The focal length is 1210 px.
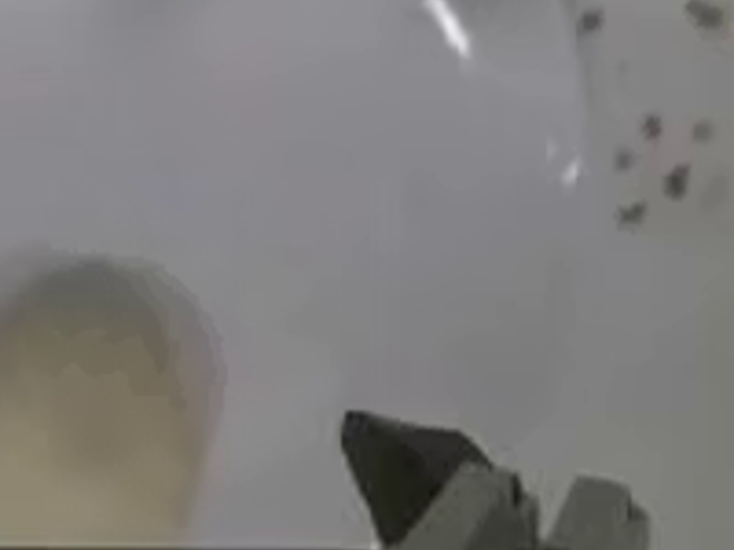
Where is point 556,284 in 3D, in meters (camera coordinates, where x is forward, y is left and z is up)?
(0.407, -0.056, -0.002)

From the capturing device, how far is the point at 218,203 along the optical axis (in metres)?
0.37

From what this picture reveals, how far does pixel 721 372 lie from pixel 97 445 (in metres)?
0.21

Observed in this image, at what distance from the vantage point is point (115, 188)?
353mm

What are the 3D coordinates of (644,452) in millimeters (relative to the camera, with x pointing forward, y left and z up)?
(428, -85, -56)

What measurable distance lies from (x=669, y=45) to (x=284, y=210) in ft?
0.46

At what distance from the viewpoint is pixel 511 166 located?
1.304 feet

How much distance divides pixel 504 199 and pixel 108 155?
12.7cm

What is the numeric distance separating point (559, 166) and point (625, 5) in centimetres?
5.7

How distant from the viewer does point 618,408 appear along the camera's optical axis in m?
0.42

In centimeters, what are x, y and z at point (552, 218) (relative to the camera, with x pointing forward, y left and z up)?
(40.4, -5.5, 1.9)

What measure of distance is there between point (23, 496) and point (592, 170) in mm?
206

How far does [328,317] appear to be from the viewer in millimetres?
382

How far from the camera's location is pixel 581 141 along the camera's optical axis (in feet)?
1.33

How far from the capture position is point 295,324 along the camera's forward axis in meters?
0.38

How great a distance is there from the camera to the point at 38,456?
35.3 centimetres

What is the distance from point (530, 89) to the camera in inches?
15.57

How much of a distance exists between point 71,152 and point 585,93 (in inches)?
6.50
